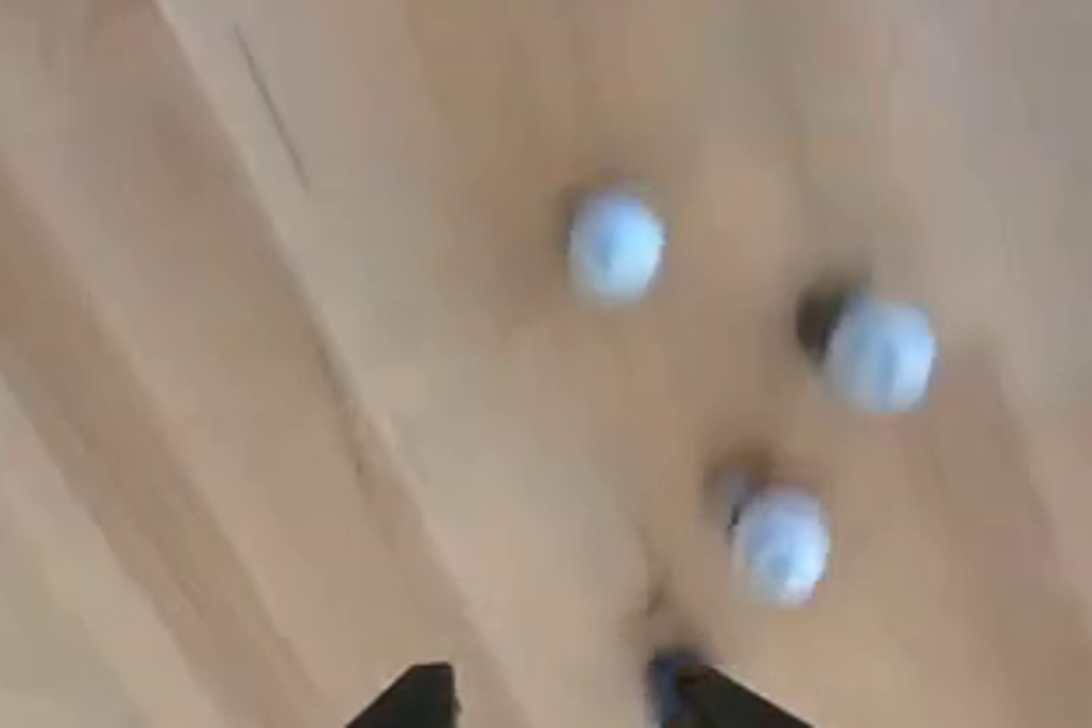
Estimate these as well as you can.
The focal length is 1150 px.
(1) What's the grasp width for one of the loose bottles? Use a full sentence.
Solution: To fit around one of the loose bottles, the fingers should spread 2.0 centimeters.
